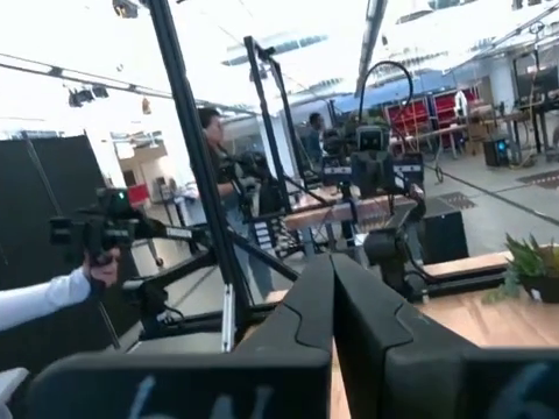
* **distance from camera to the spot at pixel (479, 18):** 4.82 metres
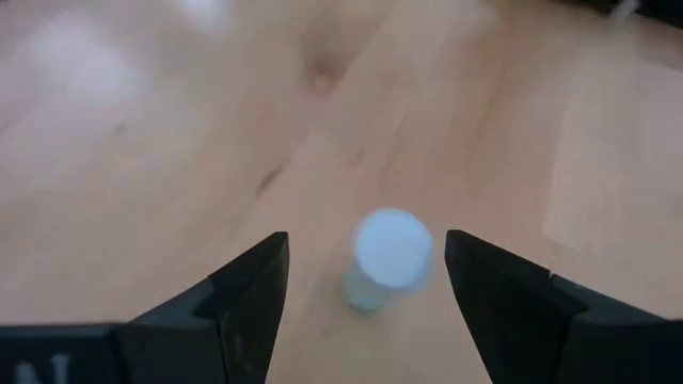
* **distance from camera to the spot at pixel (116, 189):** 0.18 metres
